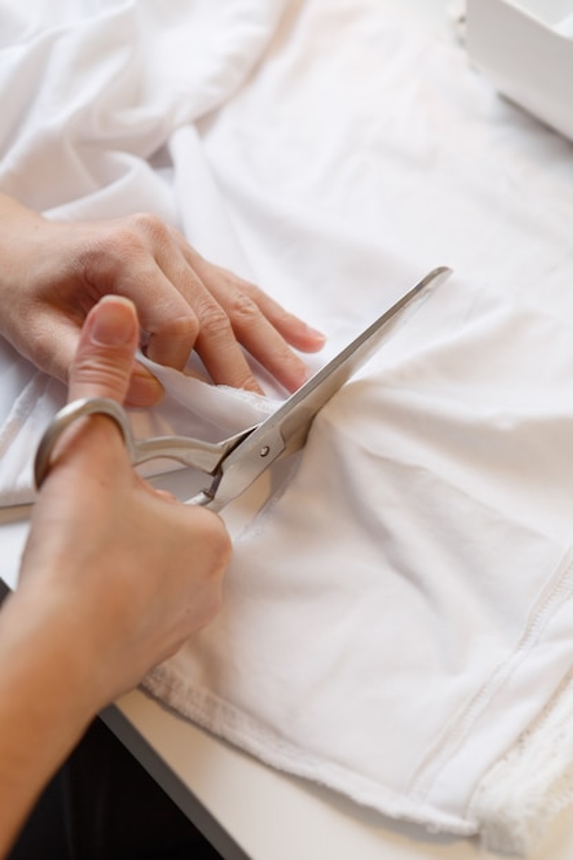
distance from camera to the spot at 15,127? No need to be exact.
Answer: Close to 737 millimetres.
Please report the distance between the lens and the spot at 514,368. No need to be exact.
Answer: Somewhere near 631 millimetres.
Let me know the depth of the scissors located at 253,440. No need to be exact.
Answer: That's 570 millimetres.
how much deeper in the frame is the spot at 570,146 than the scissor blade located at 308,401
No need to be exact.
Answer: Depth difference is 163 millimetres.
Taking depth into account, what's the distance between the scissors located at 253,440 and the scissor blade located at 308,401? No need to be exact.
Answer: Around 33 millimetres, point to point.
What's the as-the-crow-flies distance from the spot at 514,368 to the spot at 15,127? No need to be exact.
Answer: It's about 303 millimetres.
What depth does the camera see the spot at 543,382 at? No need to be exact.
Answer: About 627 millimetres from the camera.
